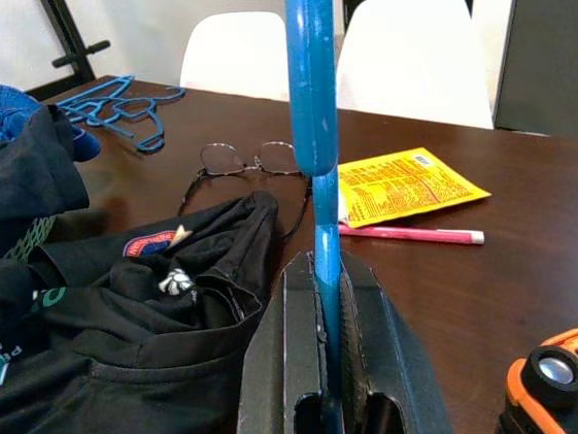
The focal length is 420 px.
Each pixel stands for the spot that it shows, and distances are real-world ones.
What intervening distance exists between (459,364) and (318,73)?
0.238m

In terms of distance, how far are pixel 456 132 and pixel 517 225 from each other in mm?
181

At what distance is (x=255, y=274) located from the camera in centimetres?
31.6

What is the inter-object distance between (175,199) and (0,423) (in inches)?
11.53

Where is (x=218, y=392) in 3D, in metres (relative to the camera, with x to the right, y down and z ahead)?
(-0.038, 0.095, 0.228)

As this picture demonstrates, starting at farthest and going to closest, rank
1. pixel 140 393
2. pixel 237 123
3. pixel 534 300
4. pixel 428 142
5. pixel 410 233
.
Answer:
pixel 237 123 > pixel 428 142 > pixel 410 233 > pixel 534 300 > pixel 140 393

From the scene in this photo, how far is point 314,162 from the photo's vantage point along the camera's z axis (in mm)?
82

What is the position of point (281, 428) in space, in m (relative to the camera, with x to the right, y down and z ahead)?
(-0.001, 0.031, 0.061)

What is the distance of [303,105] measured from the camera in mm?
81

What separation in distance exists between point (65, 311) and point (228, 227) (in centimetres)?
14.3

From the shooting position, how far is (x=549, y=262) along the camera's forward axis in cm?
31.4

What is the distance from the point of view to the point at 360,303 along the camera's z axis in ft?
0.267

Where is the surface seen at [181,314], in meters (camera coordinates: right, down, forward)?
(-0.068, 0.062, 0.266)

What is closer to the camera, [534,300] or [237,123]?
[534,300]

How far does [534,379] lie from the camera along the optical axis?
0.146 meters

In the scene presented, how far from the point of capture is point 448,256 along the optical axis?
0.333 meters

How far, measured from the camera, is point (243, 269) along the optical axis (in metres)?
0.319

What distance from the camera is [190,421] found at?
0.212m

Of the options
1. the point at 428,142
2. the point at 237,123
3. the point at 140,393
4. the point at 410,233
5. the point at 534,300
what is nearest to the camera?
the point at 140,393

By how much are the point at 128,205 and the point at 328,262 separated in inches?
16.91

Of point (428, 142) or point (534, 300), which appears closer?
point (534, 300)

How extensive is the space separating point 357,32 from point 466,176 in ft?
2.086
